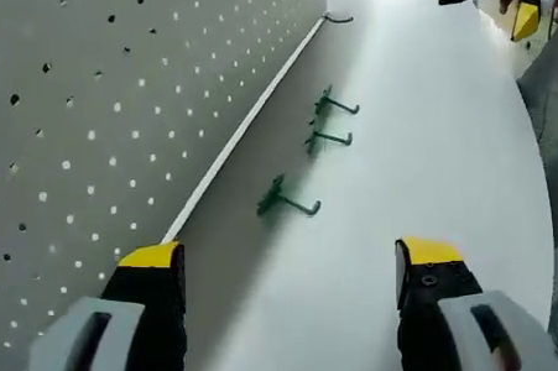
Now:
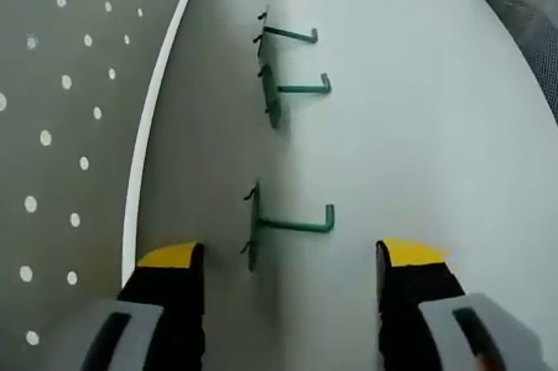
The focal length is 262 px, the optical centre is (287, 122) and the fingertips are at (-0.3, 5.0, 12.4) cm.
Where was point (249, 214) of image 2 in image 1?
[271, 187]
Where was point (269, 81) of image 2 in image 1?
[312, 128]
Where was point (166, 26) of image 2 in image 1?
[255, 98]
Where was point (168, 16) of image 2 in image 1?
[259, 91]
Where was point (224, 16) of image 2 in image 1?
[304, 89]
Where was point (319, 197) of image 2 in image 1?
[316, 196]
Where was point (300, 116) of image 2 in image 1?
[325, 155]
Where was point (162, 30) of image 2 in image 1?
[251, 101]
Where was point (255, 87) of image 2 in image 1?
[306, 131]
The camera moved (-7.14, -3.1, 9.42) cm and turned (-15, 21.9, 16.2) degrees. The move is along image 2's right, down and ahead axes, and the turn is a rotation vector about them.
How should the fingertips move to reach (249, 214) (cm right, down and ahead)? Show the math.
In image 1: (271, 187)
Lens distortion: small
Without the rotation = (271, 187) rotated by (15, -21.9, -16.2) degrees = (177, 137)
Disparity in y = 137 - 214 = -77 px
Pixels from centre = 137 - 122 = 15 px
Depth = (focal length * move down - pixels from centre * move ahead) / disparity = (262 * (-3.1) - 15 * 9.42) / (-77) = (-812.2 - 141.3) / (-77) = -953.5 / (-77) = 12.4 cm
Right of the camera ~ -1.9 cm
Down from the camera ~ 4.6 cm
From the fingertips = (right, down, depth) - fingertips = (-1.9, 4.6, 12.4) - (-0.3, 5.0, 12.4) = (-1.6, -0.4, 0.0) cm
Between the fingers? yes
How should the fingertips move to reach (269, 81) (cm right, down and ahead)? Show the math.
In image 1: (312, 128)
Lens distortion: small
Without the rotation = (312, 128) rotated by (15, -21.9, -16.2) degrees = (200, 64)
Disparity in x = 200 - 269 = -69 px
Pixels from centre = 200 - 287 = -87 px
Depth = (focal length * move right - pixels from centre * move ahead) / disparity = (262 * (-7.14) - (-87) * 9.42) / (-69) = (-1870.68 - (-819.54)) / (-69) = -1051.14 / (-69) = 15.2 cm
Right of the camera = (x - centre x) * depth / focal length = (269 - 287) * 15.2 / 262 = -1.0 cm
Down from the camera = (y - centre y) * depth / focal length = (81 - 122) * 15.2 / 262 = -2.4 cm
From the fingertips = (right, down, depth) - fingertips = (-1.0, -2.4, 15.2) - (-0.3, 5.0, 12.4) = (-0.7, -7.4, 2.8) cm
Between the fingers? no
